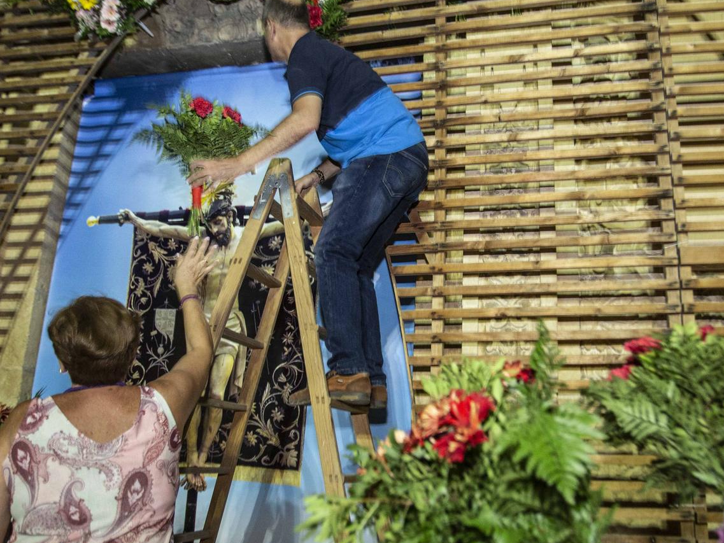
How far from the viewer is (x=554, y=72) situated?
284cm

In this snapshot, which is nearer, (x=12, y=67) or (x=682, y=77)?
(x=682, y=77)

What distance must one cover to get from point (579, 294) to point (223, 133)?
179cm

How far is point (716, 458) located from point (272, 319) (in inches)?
69.3

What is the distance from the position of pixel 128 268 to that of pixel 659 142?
8.19ft

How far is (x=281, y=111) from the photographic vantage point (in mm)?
3489

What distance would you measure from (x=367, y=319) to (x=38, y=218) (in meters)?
2.04

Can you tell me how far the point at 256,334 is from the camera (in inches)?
122

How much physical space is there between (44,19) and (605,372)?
10.9 ft

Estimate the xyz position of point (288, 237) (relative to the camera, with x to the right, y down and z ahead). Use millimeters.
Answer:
(-253, -119, 2484)

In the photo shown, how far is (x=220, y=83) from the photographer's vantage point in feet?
12.0

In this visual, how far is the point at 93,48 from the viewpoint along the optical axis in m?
3.72

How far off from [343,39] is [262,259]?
3.50 ft

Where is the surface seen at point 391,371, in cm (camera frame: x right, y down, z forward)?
(13, 43, 295)

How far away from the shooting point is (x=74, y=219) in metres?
3.72

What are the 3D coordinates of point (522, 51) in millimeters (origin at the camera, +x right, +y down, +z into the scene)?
(687, -931, 2951)

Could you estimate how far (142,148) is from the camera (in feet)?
12.1

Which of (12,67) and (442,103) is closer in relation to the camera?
(442,103)

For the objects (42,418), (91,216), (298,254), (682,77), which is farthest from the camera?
(91,216)

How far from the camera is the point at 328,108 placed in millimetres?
2714

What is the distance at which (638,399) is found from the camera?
1556 millimetres

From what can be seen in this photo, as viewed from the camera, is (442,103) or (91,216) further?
(91,216)

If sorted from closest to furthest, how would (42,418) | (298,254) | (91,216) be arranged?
1. (42,418)
2. (298,254)
3. (91,216)
